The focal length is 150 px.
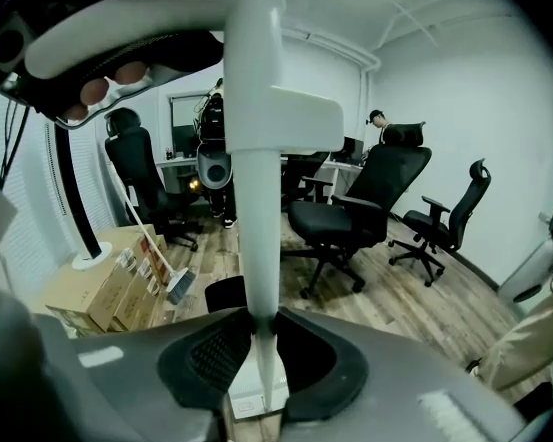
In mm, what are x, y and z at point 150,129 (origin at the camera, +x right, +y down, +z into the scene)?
(-1536, -1197, 1405)

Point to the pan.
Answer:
[256, 385]

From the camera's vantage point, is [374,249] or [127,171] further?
[374,249]

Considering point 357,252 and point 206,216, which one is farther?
point 206,216

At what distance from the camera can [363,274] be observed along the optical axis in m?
1.121

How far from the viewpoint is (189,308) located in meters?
0.717

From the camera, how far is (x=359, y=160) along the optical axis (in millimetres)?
2652

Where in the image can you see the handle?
(254, 217)

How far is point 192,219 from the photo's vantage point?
184.6 cm

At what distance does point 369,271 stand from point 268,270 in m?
1.385

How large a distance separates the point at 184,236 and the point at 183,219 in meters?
0.172

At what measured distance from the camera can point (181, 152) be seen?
1939 millimetres

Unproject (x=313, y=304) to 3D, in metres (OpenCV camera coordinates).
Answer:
(0.235, 0.506, 0.846)

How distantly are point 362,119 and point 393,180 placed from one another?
8.712 ft

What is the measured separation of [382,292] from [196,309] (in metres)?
1.273

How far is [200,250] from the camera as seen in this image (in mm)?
1242

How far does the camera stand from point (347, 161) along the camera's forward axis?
259.3cm

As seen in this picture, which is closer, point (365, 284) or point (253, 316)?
point (253, 316)

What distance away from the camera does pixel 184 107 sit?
6.208 ft
